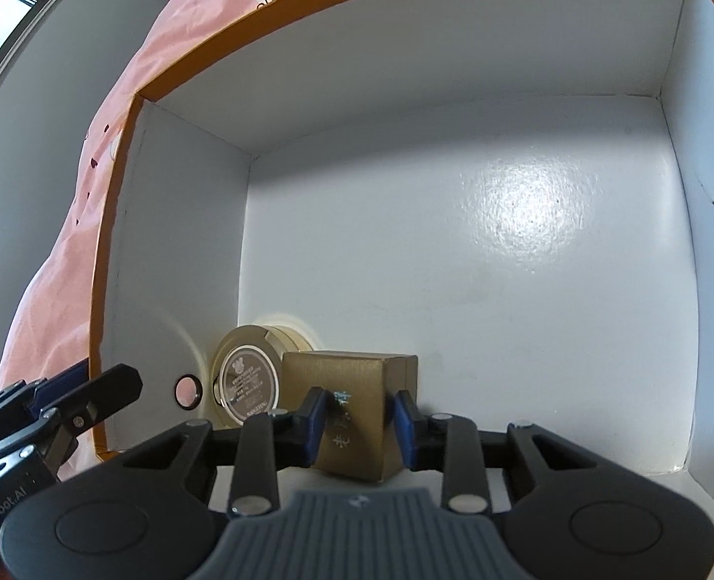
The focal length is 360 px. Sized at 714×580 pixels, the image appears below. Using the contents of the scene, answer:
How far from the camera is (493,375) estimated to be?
169 mm

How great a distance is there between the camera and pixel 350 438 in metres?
0.136

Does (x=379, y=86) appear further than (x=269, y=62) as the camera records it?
Yes

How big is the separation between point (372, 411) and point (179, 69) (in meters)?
0.186

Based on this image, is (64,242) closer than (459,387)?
No

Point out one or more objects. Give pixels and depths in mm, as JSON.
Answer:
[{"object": "small gold box", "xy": [361, 408], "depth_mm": 136}, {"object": "round gold jar", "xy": [250, 379], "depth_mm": 208}]

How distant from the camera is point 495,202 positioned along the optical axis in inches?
7.05

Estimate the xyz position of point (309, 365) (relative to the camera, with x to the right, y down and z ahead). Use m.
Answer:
(-0.020, 0.031, 0.151)

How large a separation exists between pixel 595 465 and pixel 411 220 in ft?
0.526

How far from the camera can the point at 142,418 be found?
177 millimetres

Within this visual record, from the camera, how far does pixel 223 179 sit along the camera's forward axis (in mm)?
240

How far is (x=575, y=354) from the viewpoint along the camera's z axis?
0.152 metres

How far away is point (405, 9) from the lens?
4.50 inches

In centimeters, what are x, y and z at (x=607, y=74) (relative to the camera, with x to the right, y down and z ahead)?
(11.9, -10.6, 12.4)

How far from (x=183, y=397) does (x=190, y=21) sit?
0.479m

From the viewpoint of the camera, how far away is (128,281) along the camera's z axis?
177 mm

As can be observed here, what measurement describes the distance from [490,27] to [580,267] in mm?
117

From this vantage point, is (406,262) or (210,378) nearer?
(406,262)
